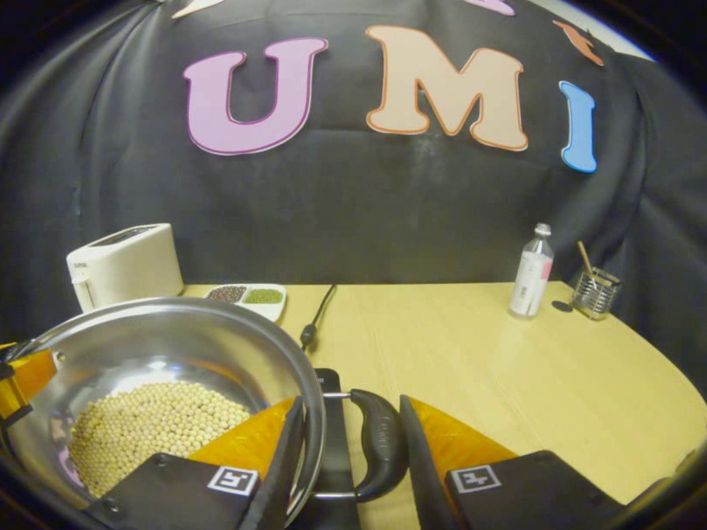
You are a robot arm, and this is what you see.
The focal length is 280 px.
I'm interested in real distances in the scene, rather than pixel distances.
A straight line from point (346, 295) to point (327, 267) would be 8 centimetres long.
From the viewpoint of this photo, point (542, 312) is 48 centimetres away.
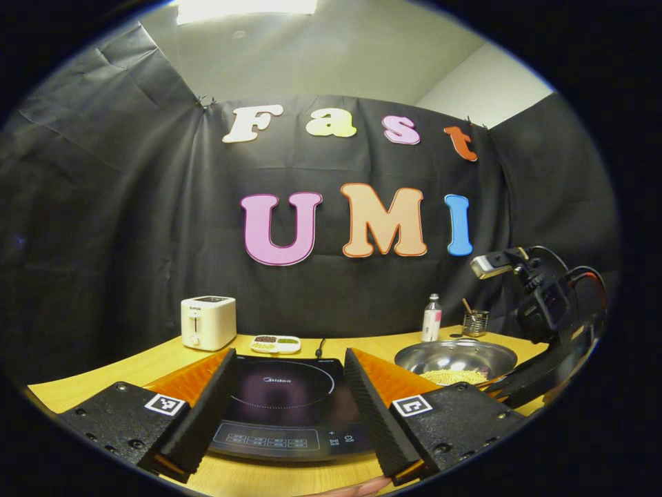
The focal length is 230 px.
A straight line from point (183, 257) to point (213, 251) would be 13 centimetres long.
From the viewpoint of this photo, point (324, 354) is 58 centimetres away.
